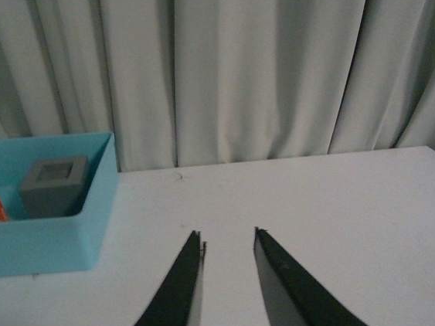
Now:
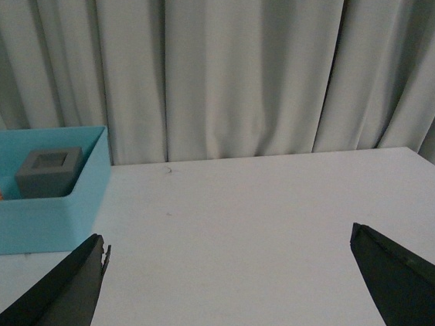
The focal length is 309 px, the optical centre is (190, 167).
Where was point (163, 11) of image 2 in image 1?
[172, 8]
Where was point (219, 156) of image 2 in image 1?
[231, 160]
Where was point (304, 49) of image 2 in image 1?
[323, 47]
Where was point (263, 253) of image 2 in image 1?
hidden
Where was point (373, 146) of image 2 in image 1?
[391, 145]
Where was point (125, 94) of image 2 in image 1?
[132, 98]
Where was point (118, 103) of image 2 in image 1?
[125, 108]
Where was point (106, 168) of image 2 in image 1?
[114, 178]
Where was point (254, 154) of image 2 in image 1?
[268, 156]
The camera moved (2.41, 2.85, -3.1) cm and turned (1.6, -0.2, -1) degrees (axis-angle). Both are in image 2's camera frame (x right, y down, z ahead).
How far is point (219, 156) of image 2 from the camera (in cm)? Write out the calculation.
Match in image 1: (231, 160)
Lens distortion: small
Without the rotation = (231, 160) rotated by (-1.6, 0.2, 1) degrees = (232, 169)
Parallax in x = 232 - 219 = 13 px
Pixels from centre = 232 - 190 = 42 px
Depth = (focal length * move right - pixels from centre * move ahead) / parallax = (309 * 2.41 - 42 * (-3.1)) / 13 = (744.69 - (-130.2)) / 13 = 874.89 / 13 = 67.3 cm
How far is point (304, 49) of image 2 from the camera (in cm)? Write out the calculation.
Match in image 1: (323, 47)
Lens distortion: small
Without the rotation = (323, 47) rotated by (-1.6, 0.2, 1) degrees = (325, 59)
Parallax in x = 325 - 304 = 21 px
Pixels from centre = 325 - 190 = 135 px
Depth = (focal length * move right - pixels from centre * move ahead) / parallax = (309 * 2.41 - 135 * (-3.1)) / 21 = (744.69 - (-418.5)) / 21 = 1163.19 / 21 = 55.4 cm
